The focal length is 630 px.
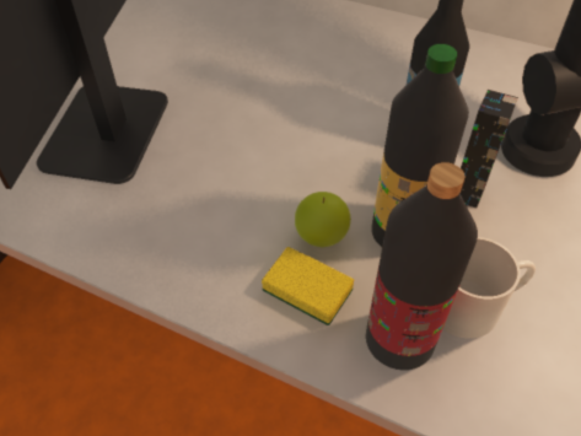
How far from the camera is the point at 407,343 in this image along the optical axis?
73.7 centimetres

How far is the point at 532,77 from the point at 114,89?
628 millimetres

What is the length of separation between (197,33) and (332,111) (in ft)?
1.12

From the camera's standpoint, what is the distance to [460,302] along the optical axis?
768 millimetres

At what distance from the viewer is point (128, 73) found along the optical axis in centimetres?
115.9

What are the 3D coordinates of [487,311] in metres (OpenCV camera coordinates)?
(0.233, 0.112, 0.768)

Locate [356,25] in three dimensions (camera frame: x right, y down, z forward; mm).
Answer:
(127, -374, 1242)

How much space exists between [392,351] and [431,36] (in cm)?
42.4

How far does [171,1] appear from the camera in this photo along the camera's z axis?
1302 mm

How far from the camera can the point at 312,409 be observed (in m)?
1.62

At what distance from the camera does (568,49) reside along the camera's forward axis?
2.798 feet

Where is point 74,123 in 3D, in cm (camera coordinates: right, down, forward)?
(-37.1, -16.2, 106.1)

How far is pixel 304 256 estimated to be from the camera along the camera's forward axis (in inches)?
34.23

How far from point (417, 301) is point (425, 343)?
3.93 inches

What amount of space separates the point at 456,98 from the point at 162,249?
45.3 cm

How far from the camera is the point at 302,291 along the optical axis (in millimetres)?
834

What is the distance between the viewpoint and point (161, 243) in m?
0.91
